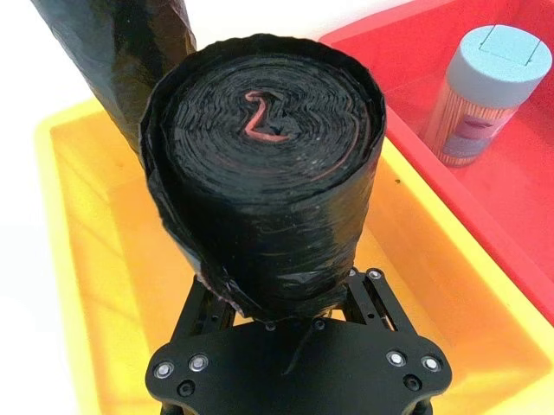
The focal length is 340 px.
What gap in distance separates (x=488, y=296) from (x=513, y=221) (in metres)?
0.121

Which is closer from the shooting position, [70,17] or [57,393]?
[70,17]

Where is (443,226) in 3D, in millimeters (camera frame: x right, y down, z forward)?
(78, 8, 158)

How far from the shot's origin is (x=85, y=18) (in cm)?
10.5

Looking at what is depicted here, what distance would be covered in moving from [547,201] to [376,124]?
0.239 metres

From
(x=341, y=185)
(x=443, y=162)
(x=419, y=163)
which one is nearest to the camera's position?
(x=341, y=185)

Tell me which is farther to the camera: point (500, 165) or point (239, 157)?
point (500, 165)

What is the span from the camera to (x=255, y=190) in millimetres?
69

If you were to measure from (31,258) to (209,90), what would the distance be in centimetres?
22.8

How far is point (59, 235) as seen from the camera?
0.543 feet

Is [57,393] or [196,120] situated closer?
[196,120]

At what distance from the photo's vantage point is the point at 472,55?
198 mm

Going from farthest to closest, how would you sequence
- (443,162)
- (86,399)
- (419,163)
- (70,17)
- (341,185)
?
(443,162) → (419,163) → (86,399) → (70,17) → (341,185)

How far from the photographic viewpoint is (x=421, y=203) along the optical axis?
0.543 feet

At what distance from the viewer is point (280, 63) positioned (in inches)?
3.50

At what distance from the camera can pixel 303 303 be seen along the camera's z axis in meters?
0.111

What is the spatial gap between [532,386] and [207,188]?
0.143 meters

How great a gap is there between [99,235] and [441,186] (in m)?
0.197

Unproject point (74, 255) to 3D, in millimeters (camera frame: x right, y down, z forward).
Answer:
(-98, 23, 164)

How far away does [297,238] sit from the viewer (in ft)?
0.255

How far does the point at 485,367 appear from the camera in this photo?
163 mm

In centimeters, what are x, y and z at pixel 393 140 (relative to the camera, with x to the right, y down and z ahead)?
(6.6, -3.8, 19.1)

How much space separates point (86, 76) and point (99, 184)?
13.5 centimetres
